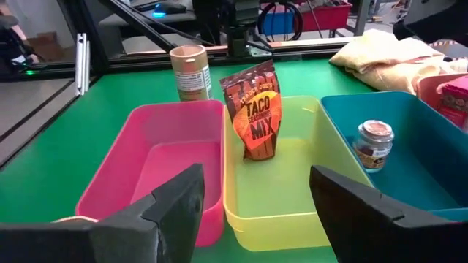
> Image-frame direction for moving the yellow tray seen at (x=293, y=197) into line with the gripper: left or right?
left
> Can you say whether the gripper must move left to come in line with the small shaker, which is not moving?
no
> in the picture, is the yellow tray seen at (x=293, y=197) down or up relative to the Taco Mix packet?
down
